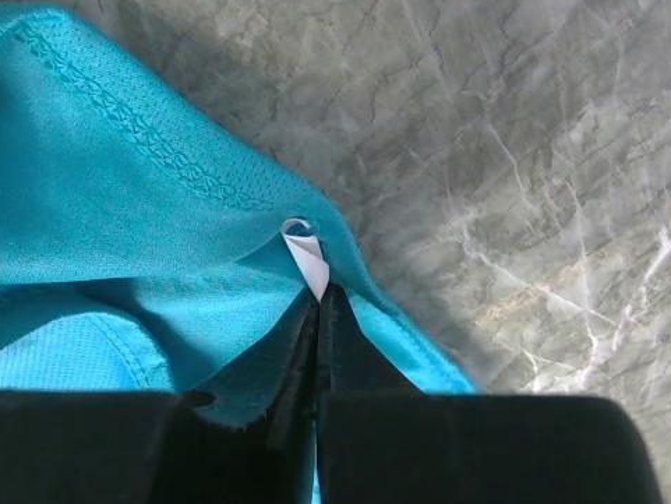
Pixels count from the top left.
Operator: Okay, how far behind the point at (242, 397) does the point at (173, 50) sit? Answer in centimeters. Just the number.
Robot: 2.9
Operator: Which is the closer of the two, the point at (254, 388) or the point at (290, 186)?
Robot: point at (254, 388)
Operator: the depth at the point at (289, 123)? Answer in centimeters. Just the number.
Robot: 11.7
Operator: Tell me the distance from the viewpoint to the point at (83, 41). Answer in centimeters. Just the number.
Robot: 9.6
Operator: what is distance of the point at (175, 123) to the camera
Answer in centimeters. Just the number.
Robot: 10.8
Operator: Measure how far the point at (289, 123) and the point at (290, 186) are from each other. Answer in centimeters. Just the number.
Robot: 1.4
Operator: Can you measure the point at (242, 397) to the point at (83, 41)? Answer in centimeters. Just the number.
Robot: 6.9
